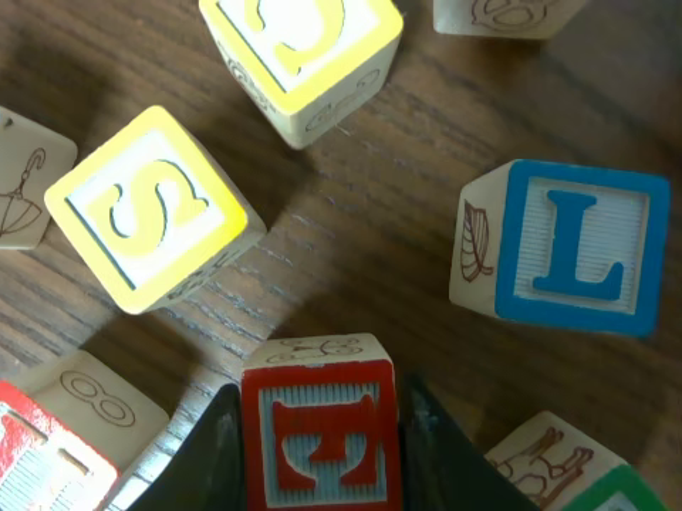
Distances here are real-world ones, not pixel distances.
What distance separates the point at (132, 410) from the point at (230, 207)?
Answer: That's roughly 5.5cm.
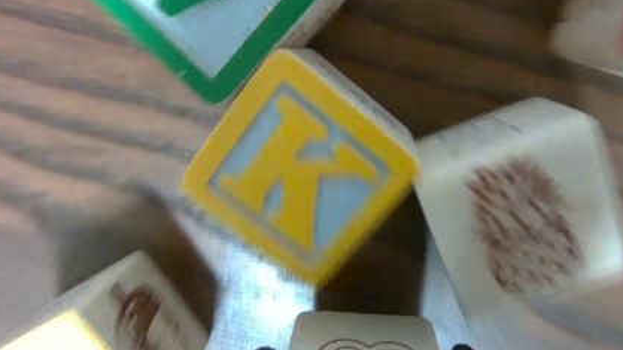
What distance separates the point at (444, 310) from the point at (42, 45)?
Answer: That's roughly 11.0cm.
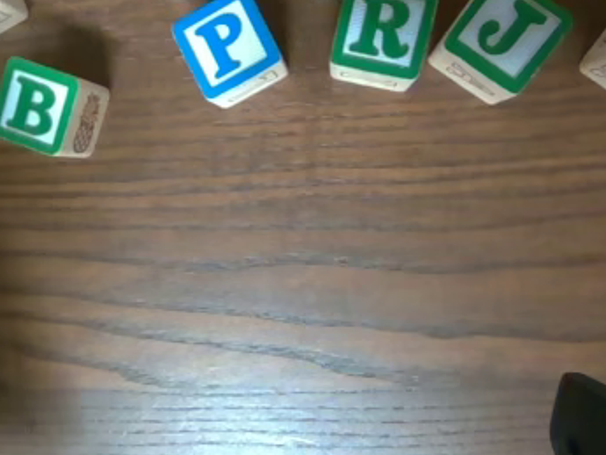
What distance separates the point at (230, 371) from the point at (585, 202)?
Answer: That's roughly 15.3cm.
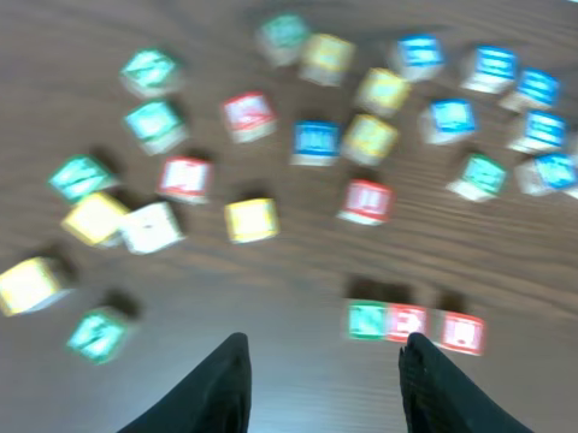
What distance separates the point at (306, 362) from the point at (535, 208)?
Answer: That's roughly 26.7cm.
